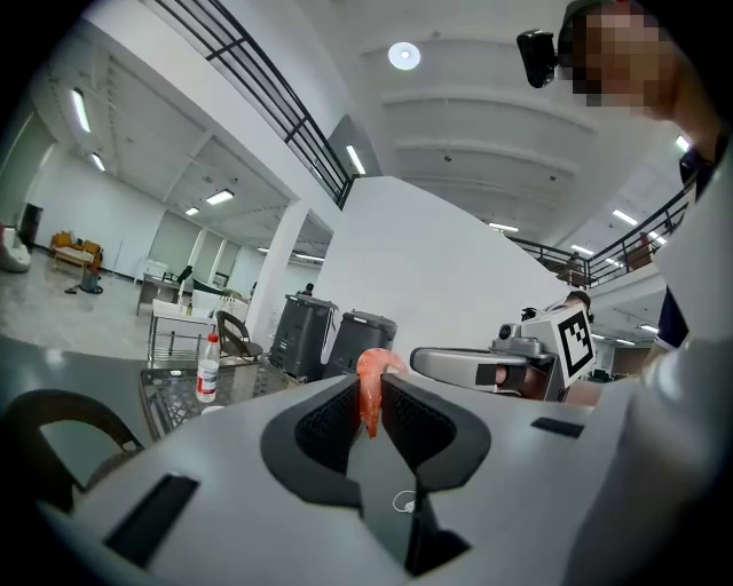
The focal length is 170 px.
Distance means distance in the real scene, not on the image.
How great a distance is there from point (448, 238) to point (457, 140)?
356.4 centimetres

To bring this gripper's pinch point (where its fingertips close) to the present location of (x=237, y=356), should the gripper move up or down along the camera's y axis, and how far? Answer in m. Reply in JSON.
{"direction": "down", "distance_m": 0.506}

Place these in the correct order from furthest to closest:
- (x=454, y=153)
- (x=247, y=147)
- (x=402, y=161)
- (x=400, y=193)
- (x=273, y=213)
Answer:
(x=402, y=161) → (x=454, y=153) → (x=273, y=213) → (x=400, y=193) → (x=247, y=147)

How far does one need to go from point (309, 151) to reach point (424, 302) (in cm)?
287.5

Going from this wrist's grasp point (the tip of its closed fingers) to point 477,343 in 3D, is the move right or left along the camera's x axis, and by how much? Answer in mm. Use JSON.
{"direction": "right", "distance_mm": 1374}

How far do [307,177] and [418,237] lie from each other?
5.994 ft

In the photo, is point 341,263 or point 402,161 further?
point 402,161

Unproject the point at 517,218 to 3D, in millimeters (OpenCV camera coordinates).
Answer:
(5600, -2765, 4995)

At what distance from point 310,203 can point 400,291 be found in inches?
72.02

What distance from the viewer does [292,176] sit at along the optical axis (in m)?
1.902

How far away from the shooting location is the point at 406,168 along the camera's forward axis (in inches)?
193.84

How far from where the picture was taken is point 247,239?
5.344 meters

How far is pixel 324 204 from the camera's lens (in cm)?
258.4

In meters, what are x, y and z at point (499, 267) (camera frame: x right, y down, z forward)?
(1.784, -0.330, 1.991)

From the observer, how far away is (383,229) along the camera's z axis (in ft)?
8.769

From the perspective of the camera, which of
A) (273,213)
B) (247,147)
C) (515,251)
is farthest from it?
(273,213)

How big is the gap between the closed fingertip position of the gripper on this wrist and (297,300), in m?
1.976

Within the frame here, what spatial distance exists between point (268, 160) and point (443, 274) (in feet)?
8.525

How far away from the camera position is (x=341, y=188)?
3.164 metres

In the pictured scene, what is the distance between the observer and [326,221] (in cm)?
273.5

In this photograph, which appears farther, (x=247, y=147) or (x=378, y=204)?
(x=378, y=204)

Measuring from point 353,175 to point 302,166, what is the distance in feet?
5.203

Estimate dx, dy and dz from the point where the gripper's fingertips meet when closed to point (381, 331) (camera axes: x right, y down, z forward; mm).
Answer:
(129, 324, 1499)

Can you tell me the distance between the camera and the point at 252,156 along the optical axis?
1382 millimetres

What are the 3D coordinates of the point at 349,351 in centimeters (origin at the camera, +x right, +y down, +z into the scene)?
(-17.1, 58.9, 162.6)

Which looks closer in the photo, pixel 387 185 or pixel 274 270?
pixel 274 270

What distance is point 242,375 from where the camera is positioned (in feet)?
1.987
